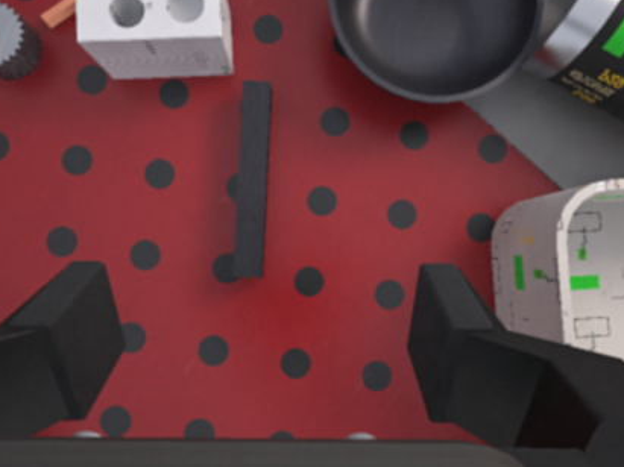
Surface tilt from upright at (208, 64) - 0 degrees
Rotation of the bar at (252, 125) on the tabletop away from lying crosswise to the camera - 87 degrees
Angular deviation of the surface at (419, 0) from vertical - 90 degrees
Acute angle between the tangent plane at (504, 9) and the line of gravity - 45 degrees
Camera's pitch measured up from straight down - 5 degrees
